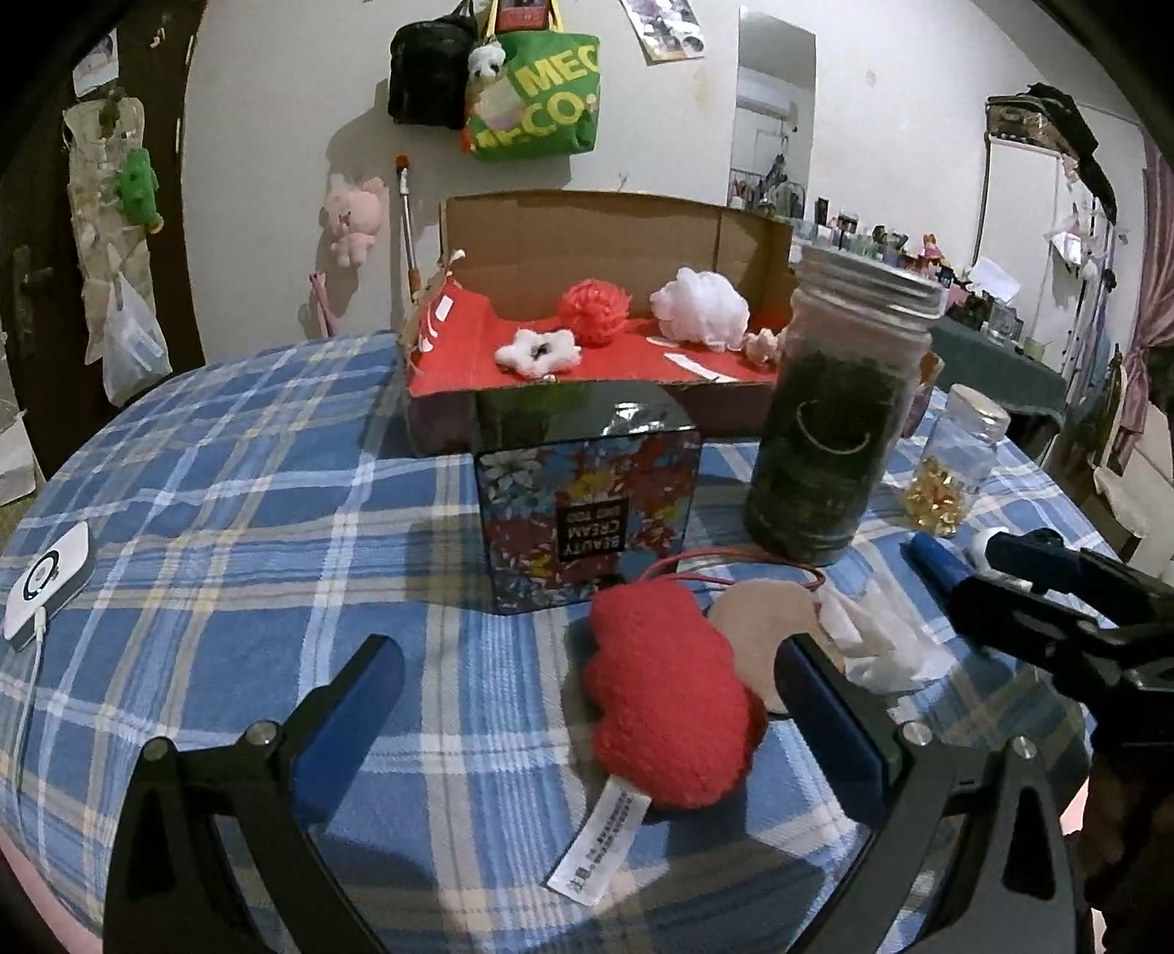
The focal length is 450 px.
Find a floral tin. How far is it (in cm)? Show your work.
Position in the image: (588, 514)
Edges: (480, 503), (695, 481)
Size in the image = √((695 − 480)² + (503 − 481)²) = 216 px
Real size ≈ 6.7 cm
Depth = focal length × real size / size in the image = 450 × 6.7 / 216 = 14.0 cm
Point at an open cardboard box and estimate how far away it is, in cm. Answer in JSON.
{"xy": [617, 228], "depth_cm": 38.9}
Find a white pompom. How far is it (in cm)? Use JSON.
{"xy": [701, 305], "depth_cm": 36.1}
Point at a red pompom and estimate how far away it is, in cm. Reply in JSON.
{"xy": [595, 309], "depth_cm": 34.4}
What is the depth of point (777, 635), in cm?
13.7
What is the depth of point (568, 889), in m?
0.08
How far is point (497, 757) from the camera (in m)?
0.11
